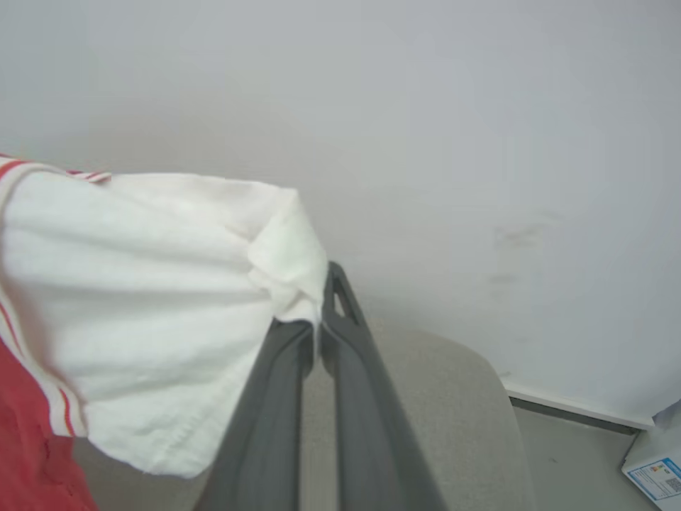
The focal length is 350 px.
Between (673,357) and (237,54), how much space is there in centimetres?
94.4

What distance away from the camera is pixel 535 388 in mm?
804

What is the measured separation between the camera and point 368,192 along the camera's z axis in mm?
554

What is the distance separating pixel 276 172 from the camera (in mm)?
550

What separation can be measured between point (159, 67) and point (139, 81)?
4.3 centimetres

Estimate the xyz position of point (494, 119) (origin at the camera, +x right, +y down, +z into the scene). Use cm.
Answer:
(20.4, -18.0, 46.8)

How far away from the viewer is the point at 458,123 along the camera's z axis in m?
0.48

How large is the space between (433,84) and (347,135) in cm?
13.0

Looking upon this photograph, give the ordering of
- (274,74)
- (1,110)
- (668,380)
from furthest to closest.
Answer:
(668,380) → (1,110) → (274,74)

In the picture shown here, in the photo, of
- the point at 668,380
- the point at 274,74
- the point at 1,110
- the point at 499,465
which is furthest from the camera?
the point at 668,380

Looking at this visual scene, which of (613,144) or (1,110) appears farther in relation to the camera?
(1,110)

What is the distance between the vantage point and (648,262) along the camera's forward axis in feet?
1.86

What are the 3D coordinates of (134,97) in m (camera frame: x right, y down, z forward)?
(-0.316, -0.244, 0.502)

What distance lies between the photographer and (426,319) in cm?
70.6

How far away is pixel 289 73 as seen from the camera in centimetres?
46.0

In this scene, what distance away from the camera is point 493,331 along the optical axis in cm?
70.3

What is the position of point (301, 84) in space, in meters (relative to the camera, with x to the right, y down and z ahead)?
(-0.054, -0.234, 0.467)

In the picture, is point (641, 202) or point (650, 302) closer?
point (641, 202)

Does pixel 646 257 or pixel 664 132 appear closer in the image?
pixel 664 132

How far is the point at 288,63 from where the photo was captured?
1.483 feet

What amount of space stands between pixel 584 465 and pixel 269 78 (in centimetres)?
100.7

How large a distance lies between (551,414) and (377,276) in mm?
583

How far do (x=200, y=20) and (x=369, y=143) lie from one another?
0.910ft
